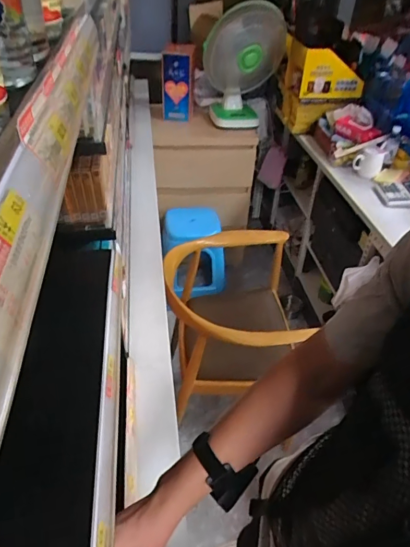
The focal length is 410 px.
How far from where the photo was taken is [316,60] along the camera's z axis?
5.102ft

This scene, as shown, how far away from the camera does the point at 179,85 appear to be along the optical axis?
5.596 ft

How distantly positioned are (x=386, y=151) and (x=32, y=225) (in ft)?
5.138

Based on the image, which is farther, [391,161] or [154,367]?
[391,161]

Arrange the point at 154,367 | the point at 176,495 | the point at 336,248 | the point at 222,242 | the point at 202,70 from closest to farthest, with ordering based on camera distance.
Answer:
the point at 176,495, the point at 154,367, the point at 222,242, the point at 336,248, the point at 202,70

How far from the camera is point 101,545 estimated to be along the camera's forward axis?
1.149 ft

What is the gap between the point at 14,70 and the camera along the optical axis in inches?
12.22

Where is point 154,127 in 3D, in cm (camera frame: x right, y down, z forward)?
(-21.0, -59.9, 176.8)

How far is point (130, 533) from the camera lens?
463 millimetres

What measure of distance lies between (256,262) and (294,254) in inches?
8.41

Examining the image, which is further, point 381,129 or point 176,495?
point 381,129

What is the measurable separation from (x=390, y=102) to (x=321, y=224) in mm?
505

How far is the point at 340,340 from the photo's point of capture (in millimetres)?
429

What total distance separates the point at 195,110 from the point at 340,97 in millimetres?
639

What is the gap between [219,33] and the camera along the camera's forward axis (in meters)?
1.523

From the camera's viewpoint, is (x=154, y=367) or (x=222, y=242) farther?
(x=222, y=242)

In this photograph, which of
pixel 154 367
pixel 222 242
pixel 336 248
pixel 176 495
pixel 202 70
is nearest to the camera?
pixel 176 495

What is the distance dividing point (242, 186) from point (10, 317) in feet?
6.256

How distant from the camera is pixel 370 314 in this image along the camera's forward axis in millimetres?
395

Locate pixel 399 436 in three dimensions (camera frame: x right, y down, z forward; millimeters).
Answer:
(140, 117, 289)

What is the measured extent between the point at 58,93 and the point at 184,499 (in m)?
0.441

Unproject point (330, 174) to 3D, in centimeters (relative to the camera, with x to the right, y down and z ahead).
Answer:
(48.4, -37.6, 162.5)

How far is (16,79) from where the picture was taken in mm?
316
